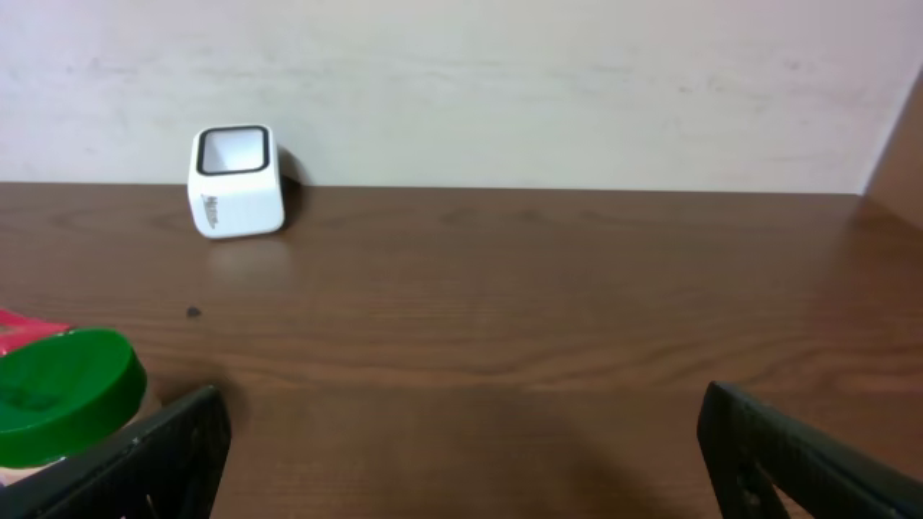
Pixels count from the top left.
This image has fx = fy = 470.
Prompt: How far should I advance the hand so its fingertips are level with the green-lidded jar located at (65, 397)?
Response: 8.4 cm along the approach axis.

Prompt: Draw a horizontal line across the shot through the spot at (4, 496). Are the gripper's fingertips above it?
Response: Yes.

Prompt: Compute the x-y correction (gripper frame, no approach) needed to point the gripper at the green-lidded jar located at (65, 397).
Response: Go 17.0 cm to the left and 6.7 cm down.

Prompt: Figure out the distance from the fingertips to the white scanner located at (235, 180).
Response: 44.7 cm away.

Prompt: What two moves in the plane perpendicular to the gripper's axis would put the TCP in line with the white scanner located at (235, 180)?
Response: To center the white scanner located at (235, 180) on the tool axis, the gripper moves 22.5 cm to the left and 5.3 cm down.

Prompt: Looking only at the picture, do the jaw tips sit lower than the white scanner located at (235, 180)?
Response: Yes.

